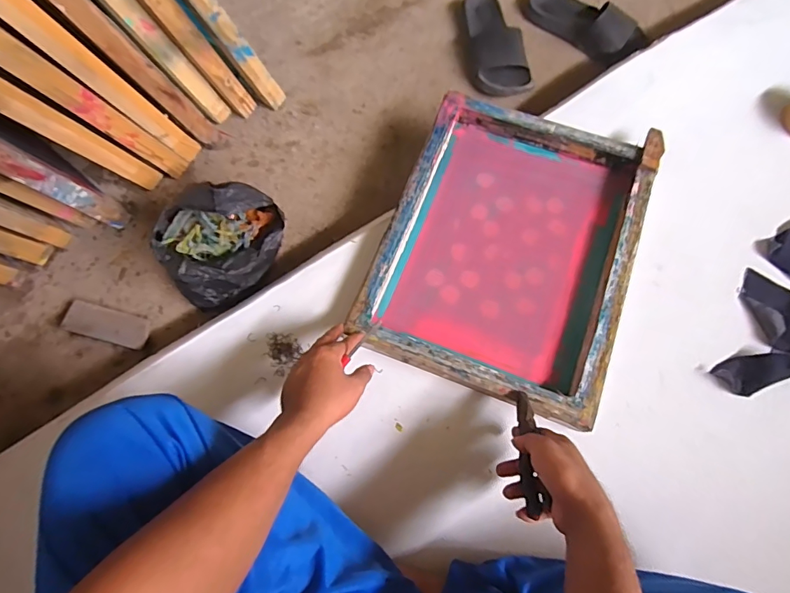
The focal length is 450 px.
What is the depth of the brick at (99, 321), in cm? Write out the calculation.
Opposite edges: (65, 312), (149, 336)
Real size ≈ 14.2 cm
Size in the image = √((149 - 65)² + (336 - 312)²) = 87 px
Depth = focal length × real size / size in the image = 450 × 14.2 / 87 = 73.4 cm
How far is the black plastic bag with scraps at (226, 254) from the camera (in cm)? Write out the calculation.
Opposite edges: (267, 195), (179, 292)
Real size ≈ 20.3 cm
Size in the image = √((267 - 179)² + (292 - 195)²) = 131 px
Depth = focal length × real size / size in the image = 450 × 20.3 / 131 = 69.7 cm
